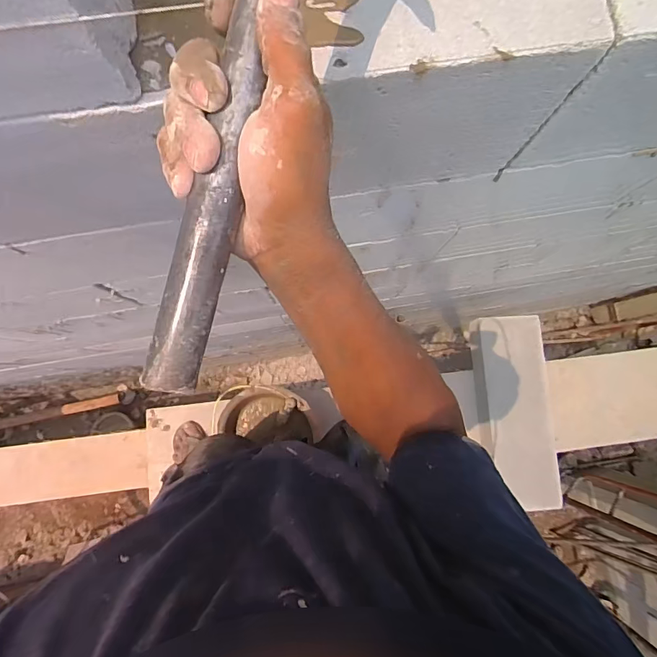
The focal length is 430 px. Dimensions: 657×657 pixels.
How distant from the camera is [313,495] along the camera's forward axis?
0.32 metres

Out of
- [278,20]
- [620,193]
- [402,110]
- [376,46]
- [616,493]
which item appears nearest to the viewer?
[278,20]

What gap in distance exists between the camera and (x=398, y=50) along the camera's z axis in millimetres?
302

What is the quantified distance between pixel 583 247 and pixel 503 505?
0.87 meters

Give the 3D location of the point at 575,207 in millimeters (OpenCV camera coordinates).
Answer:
(427, -209, 749)

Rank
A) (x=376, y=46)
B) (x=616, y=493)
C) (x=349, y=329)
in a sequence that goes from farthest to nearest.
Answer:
(x=616, y=493), (x=376, y=46), (x=349, y=329)

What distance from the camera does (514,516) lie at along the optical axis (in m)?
0.26

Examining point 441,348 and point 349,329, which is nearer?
point 349,329

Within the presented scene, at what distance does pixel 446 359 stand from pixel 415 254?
1808mm

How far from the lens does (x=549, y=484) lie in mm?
1244

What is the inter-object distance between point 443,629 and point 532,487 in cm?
124.7

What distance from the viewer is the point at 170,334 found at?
0.646ft

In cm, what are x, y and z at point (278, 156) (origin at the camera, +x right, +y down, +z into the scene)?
(-2.1, -7.1, 18.1)

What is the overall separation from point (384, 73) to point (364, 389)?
0.721 ft

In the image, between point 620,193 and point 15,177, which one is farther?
point 620,193

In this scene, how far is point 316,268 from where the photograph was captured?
0.736ft

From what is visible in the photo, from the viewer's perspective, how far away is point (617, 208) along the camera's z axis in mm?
726

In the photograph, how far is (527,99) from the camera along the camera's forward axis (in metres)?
0.36

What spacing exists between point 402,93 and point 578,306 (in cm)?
266.4

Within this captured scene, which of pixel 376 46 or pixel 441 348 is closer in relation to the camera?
pixel 376 46

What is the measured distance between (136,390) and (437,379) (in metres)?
2.52

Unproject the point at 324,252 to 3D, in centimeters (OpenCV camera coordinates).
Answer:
(-0.2, -3.8, 21.7)

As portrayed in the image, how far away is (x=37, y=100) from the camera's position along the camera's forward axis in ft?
0.90
